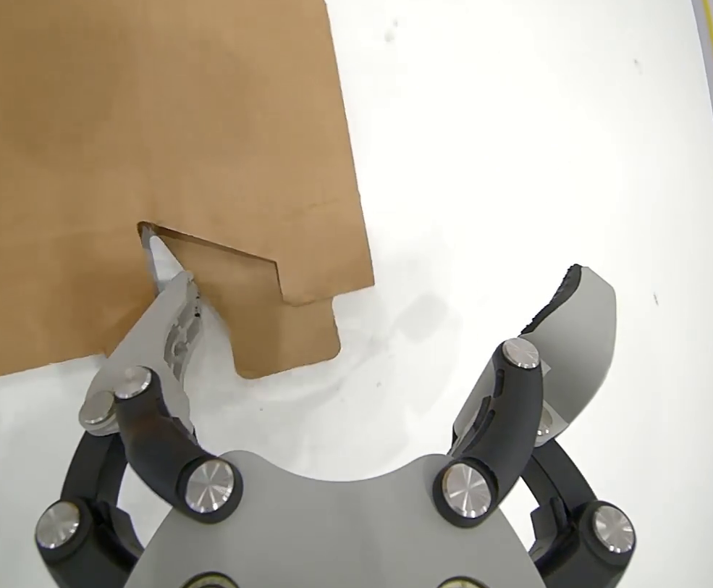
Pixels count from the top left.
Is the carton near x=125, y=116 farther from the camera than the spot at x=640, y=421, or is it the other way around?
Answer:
the spot at x=640, y=421
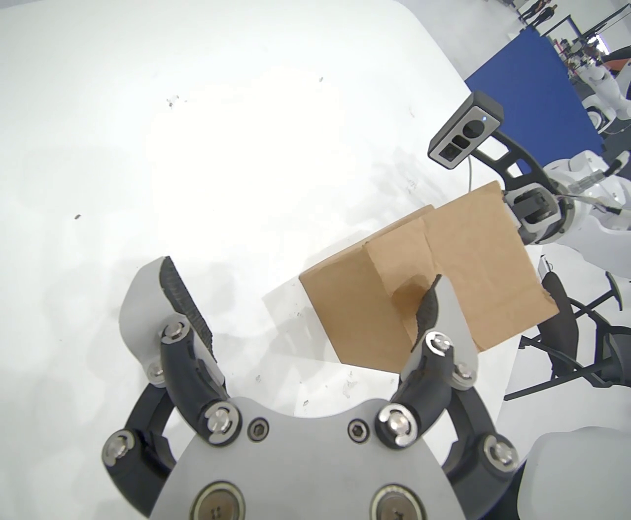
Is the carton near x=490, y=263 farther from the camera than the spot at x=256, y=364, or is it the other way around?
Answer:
the spot at x=256, y=364
